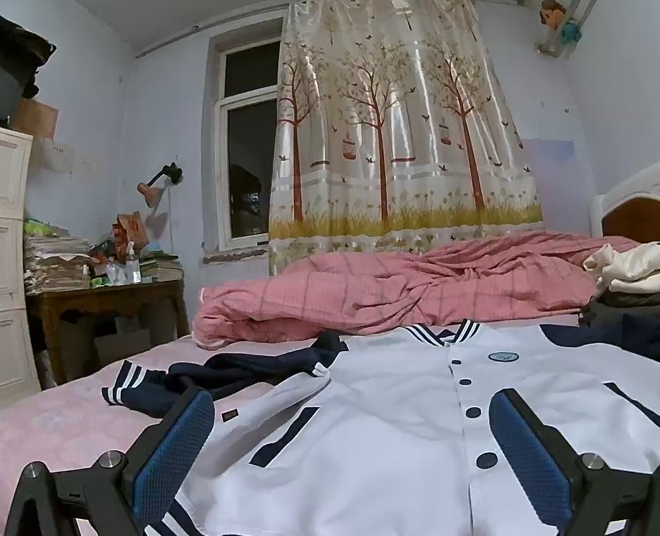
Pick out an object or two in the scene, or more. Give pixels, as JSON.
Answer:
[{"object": "pink-sheeted bed", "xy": [32, 424]}]

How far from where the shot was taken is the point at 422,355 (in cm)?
57.5

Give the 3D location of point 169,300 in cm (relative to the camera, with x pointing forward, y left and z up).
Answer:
(162.1, 87.6, -16.1)

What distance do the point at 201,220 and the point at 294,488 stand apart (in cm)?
173.9

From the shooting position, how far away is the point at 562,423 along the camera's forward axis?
0.213 meters

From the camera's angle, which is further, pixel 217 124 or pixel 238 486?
pixel 217 124

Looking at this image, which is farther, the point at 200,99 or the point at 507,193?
the point at 200,99

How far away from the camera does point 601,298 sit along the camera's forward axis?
544mm

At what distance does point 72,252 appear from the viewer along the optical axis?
3.401 ft

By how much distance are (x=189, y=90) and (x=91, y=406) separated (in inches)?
79.40

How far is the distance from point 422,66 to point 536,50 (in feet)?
3.032

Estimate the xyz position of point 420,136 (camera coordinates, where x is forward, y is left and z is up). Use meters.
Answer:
(1.428, -0.417, 0.634)

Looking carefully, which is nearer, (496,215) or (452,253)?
(452,253)

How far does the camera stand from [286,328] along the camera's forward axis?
0.887 metres

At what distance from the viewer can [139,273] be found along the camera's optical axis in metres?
1.412

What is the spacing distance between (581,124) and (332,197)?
61.99 inches

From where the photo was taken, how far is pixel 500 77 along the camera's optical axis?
4.862 ft

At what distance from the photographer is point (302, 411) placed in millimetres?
374
